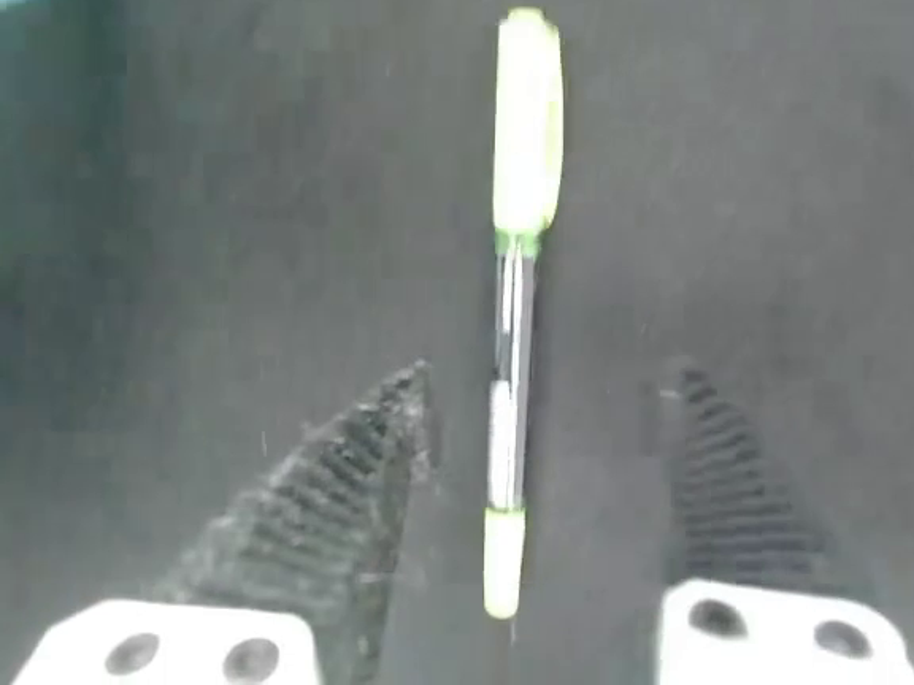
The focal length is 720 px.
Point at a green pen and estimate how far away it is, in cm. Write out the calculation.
Location: (518, 321)
Endpoints: (515, 616), (532, 9)
Size in the image = sqrt((532 - 515)^2 + (616 - 9)^2) = 607 px
Actual size ≈ 15.7 cm
Distance = focal length * actual size / size in the image = 720 * 15.7 / 607 = 18.6 cm
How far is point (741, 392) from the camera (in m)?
0.191
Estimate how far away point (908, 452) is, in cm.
19.9
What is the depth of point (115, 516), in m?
0.180
